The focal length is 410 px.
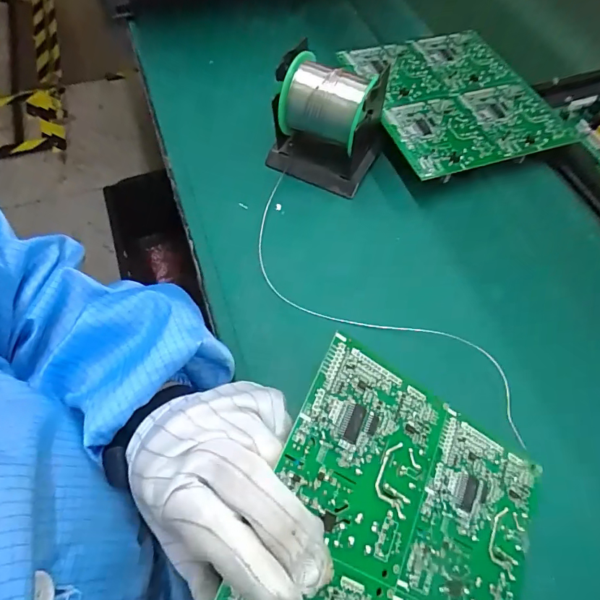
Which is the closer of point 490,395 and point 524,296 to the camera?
point 490,395

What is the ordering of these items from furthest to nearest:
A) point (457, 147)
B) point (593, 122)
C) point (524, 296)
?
point (593, 122), point (457, 147), point (524, 296)

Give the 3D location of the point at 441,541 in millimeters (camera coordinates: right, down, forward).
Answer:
(74, 127, 217)

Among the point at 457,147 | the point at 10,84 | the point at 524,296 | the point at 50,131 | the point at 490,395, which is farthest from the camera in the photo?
the point at 10,84

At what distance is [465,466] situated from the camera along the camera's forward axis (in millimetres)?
234

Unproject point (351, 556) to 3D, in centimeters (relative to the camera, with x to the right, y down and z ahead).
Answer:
(2.4, 12.0, 19.4)

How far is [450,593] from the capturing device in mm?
211

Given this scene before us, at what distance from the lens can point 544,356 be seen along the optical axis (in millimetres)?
317

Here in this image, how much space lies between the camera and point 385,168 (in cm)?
38.8

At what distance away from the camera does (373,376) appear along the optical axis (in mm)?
220

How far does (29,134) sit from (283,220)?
1.57 m

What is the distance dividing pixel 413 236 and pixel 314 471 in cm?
22.7

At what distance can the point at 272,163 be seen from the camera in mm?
398

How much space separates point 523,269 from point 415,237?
0.09m

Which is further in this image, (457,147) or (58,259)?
(457,147)

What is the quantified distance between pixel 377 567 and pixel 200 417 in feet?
0.36

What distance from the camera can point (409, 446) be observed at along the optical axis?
221mm

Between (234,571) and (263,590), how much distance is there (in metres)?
0.01

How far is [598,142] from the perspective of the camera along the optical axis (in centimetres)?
42.6

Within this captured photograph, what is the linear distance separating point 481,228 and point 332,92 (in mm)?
170

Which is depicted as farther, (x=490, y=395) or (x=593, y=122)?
(x=593, y=122)

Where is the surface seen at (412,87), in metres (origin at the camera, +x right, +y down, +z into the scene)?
(0.115, -0.218, 0.423)

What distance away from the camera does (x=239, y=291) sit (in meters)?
0.34
